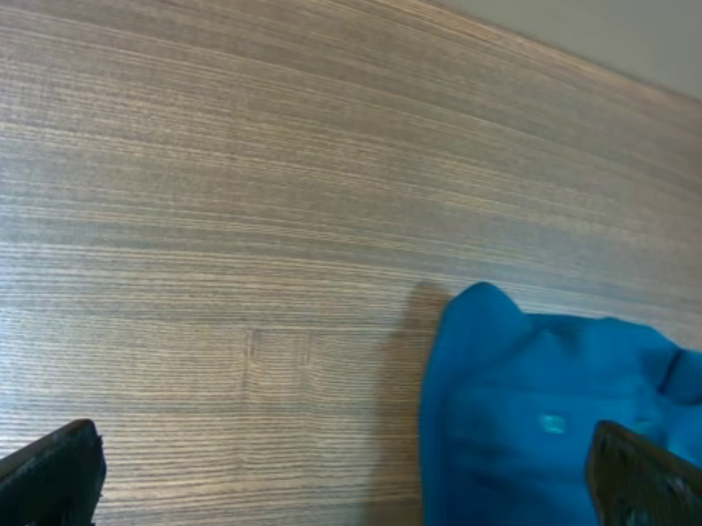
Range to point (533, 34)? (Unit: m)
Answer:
0.450 metres from the camera.
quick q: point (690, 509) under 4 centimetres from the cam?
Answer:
no
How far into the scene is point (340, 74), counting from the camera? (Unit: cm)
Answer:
That's 36.8 centimetres.
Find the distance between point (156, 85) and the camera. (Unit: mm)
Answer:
I'd say 314 millimetres.
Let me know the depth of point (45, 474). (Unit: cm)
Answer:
It's 7.6 centimetres away.
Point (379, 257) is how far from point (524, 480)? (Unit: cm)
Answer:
Looks like 16.7 centimetres.
